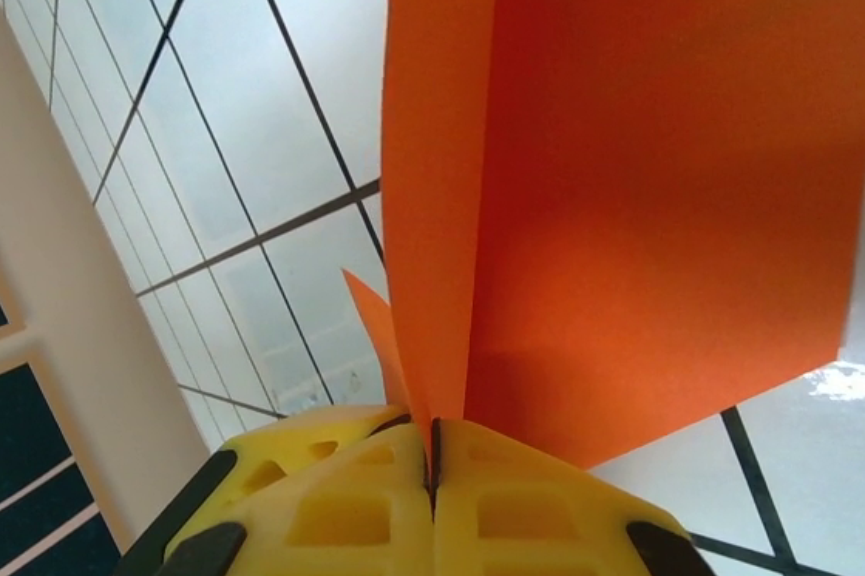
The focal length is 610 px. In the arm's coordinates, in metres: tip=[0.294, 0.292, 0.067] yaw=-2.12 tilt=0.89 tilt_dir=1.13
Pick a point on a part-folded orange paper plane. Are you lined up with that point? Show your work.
Part-folded orange paper plane: pixel (634, 47)
Where the gripper would land if lowered straight down: (627, 320)
Offset right in the picture ≈ -0.009 m
Offset up in the picture ≈ 0.051 m
Picture right, in the arm's axes = (cos(yaw), sin(yaw)) = (cos(-2.12), sin(-2.12)) = (-0.522, -0.853)
Picture up, in the arm's axes = (-sin(yaw), cos(yaw)) = (0.853, -0.522)
Move = offset right * picture right + offset up * picture up = -0.009 * (-0.522, -0.853) + 0.051 * (0.853, -0.522) = (0.048, -0.019) m
New position = tip + move = (0.294, 0.292) + (0.048, -0.019) = (0.342, 0.273) m
Distance to move = sqrt(0.048^2 + (-0.019)^2) = 0.052 m
Lined up (within 0.02 m)? 0.052 >= 0.02, so no
